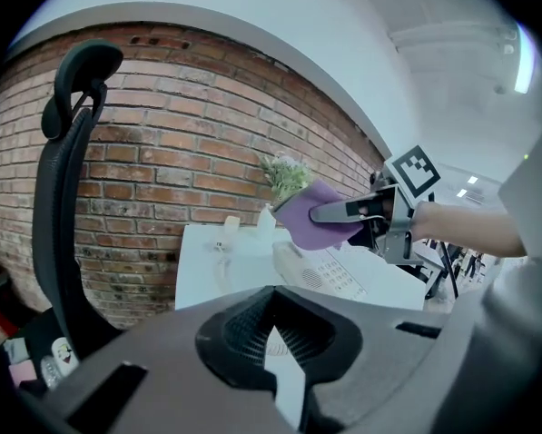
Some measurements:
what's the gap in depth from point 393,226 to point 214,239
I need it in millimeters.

Looks like 263 mm.

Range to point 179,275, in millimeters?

224 mm or so.

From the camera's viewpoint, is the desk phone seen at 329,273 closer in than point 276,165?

Yes.

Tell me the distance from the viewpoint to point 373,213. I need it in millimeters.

It's about 160 mm away.

